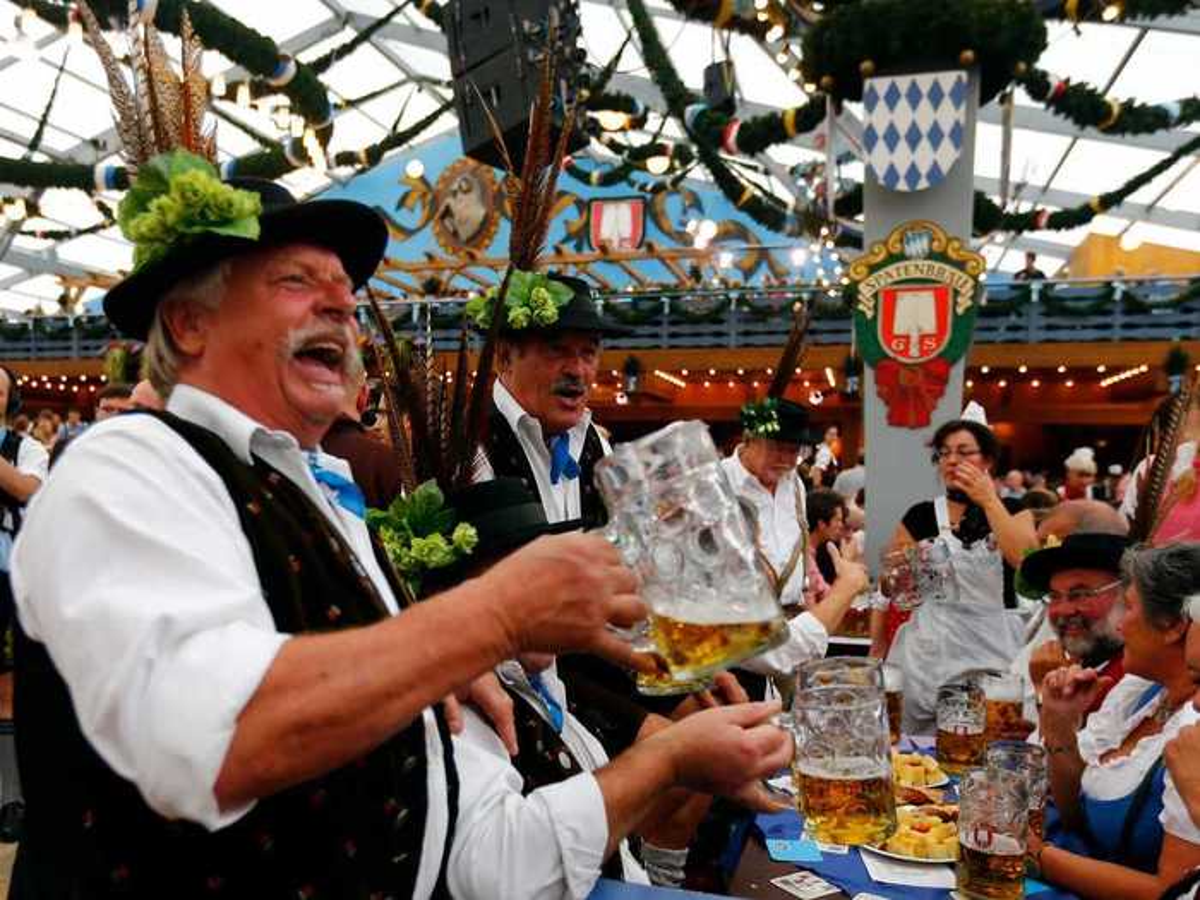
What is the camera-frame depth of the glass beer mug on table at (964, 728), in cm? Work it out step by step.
Opposite edges: (961, 674), (961, 773)
Actual size parallel to the image plane ≈ 20.4 cm
Size in the image = 773 − 674 = 99 px
Focal length ≈ 950 px
Distance = focal length × actual size ÷ size in the image = 950 × 20.4 ÷ 99 = 195.8 cm
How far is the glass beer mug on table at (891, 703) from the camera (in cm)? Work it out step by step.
Opposite edges: (888, 662), (897, 743)
Actual size parallel to the image plane ≈ 17.9 cm
Size in the image = √((897 − 888)² + (743 − 662)²) = 81 px
Distance = focal length × actual size ÷ size in the image = 950 × 17.9 ÷ 81 = 209.9 cm
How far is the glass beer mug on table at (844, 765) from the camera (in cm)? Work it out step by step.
Opposite edges: (835, 684), (849, 847)
Actual size parallel to the image plane ≈ 20.2 cm
Size in the image = √((849 − 835)² + (847 − 684)²) = 164 px
Distance = focal length × actual size ÷ size in the image = 950 × 20.2 ÷ 164 = 117.0 cm
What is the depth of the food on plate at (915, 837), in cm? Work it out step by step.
Opposite edges: (880, 845), (958, 845)
Actual size parallel to the image plane ≈ 12.9 cm
Size in the image = 958 − 880 = 78 px
Distance = focal length × actual size ÷ size in the image = 950 × 12.9 ÷ 78 = 157.1 cm
